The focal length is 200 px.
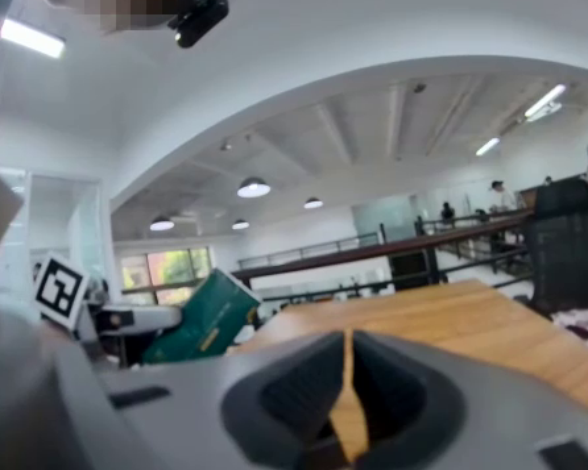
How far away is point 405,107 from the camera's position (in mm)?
3262

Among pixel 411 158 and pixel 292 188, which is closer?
pixel 411 158

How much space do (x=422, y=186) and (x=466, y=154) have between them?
6.119 feet

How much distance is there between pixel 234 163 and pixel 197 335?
5547 mm

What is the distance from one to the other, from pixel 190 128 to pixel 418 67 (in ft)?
6.141

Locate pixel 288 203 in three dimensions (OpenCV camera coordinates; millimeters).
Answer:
(-224, -1105, 7037)

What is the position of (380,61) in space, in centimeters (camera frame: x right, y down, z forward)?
(48.4, -115.0, 96.2)

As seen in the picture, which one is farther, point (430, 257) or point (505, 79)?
point (505, 79)

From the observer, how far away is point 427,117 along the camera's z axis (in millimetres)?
3514

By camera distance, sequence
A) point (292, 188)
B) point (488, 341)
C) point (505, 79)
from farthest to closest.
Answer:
point (292, 188) → point (505, 79) → point (488, 341)

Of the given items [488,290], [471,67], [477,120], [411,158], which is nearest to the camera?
[488,290]

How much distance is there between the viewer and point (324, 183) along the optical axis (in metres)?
6.594

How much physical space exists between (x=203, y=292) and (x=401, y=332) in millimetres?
551

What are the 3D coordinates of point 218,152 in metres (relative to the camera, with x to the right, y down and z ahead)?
(-1.796, -1.868, 4.467)

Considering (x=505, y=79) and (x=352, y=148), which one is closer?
(x=505, y=79)

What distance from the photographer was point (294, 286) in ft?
20.581

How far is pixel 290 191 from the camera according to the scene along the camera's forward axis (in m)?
7.003

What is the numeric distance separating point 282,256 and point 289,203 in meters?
1.864

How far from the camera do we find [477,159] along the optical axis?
4072 mm

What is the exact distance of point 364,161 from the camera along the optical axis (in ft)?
19.776

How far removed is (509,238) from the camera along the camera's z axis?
6.123 ft

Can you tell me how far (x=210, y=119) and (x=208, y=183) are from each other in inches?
190.96

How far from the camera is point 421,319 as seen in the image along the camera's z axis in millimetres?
536
